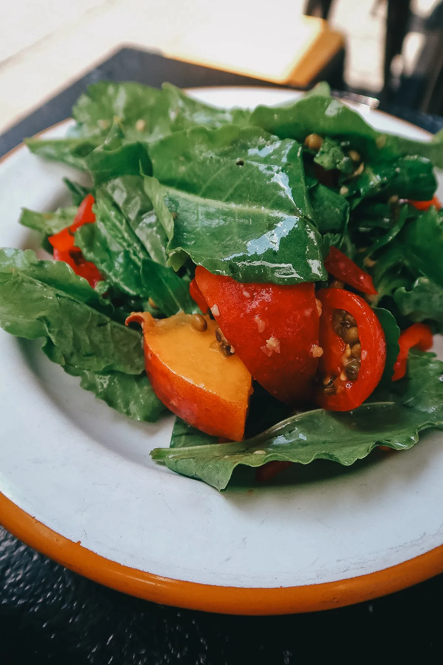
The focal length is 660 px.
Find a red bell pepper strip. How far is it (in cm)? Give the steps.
Pixel: (69, 247)
Endpoints: (79, 276), (85, 196)
Span in pixels = sqrt((85 - 79)^2 + (276 - 196)^2) = 80 px
Real span ≈ 3.0 cm
Depth = focal length * real span / span in pixels = 660 * 3.0 / 80 = 24.8 cm
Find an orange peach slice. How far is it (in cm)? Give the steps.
Pixel: (195, 374)
Endpoints: (143, 312), (243, 434)
Span in pixels = sqrt((243 - 143)^2 + (434 - 312)^2) = 158 px
Real span ≈ 4.8 cm
Depth = focal length * real span / span in pixels = 660 * 4.8 / 158 = 20.1 cm
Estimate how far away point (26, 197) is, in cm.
26.3
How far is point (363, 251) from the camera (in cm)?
22.9
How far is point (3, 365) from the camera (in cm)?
20.6
